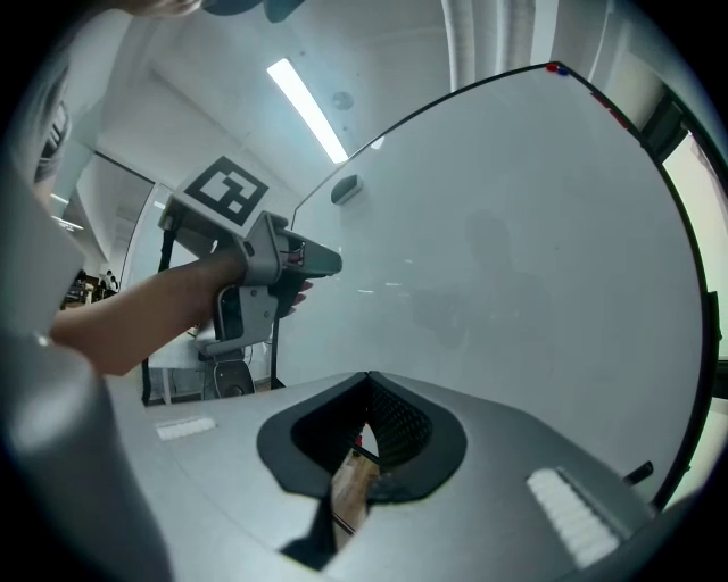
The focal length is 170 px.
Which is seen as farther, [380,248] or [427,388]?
[380,248]

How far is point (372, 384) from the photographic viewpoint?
0.312ft

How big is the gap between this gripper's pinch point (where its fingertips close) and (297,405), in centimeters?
5.0

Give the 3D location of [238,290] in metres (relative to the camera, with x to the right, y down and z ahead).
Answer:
(-0.103, 0.002, 0.120)

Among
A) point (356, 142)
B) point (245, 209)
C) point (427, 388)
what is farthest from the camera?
point (356, 142)

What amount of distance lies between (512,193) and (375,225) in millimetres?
285

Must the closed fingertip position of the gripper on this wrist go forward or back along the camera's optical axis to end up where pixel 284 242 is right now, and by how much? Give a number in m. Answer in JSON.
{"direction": "forward", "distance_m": 0.049}

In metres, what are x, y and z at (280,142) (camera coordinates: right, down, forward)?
(-1.179, -2.006, 1.802)

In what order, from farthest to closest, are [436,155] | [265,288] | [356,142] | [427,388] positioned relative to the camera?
[356,142] → [436,155] → [265,288] → [427,388]

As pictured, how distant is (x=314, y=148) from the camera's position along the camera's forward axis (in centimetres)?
193.8

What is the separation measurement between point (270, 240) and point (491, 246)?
283mm

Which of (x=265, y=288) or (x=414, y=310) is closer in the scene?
(x=265, y=288)

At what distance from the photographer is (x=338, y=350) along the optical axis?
424 millimetres

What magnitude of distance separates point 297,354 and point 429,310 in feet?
1.680

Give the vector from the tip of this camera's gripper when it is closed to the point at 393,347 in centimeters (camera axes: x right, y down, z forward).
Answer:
(5.9, 6.0, 20.8)

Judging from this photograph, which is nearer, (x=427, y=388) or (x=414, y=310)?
(x=427, y=388)

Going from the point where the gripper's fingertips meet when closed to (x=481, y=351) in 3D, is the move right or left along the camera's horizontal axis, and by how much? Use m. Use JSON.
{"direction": "right", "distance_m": 0.172}

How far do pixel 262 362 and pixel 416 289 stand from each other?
8.203 ft

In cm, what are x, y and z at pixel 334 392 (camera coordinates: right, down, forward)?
(-1.5, 5.2, 7.6)

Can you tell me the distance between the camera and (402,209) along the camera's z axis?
0.350 meters

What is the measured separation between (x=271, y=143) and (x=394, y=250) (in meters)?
2.794

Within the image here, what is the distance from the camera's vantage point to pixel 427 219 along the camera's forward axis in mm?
304

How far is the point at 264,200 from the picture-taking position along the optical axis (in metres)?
0.121

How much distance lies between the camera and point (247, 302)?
4.92 inches

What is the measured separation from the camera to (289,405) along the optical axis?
2.41 inches

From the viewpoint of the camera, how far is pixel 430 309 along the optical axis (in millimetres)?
276

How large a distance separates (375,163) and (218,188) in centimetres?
47.5
